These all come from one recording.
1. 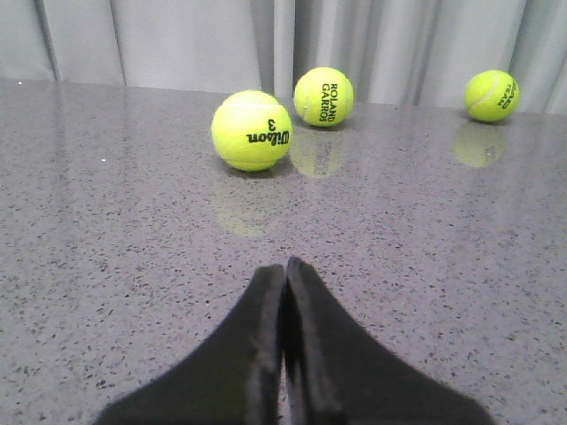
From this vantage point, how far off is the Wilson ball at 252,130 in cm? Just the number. 33.7
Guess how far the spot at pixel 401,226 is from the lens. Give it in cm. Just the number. 30.6
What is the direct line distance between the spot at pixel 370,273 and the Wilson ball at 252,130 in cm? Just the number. 14.7
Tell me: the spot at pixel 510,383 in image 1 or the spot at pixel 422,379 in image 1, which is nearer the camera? spot at pixel 422,379 in image 1
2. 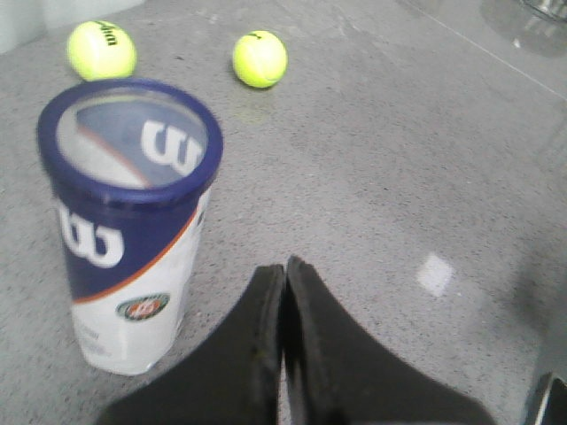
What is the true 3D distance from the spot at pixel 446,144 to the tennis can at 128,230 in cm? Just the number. 49.4
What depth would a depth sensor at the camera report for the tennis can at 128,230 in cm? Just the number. 18.1
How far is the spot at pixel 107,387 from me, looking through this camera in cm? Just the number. 31.0
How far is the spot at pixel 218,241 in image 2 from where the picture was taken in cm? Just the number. 40.4
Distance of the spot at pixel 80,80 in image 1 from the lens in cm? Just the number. 61.6
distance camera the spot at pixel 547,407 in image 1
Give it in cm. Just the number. 18.0
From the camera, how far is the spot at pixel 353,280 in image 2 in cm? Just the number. 41.3
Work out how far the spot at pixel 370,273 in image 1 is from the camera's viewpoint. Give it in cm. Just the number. 25.4
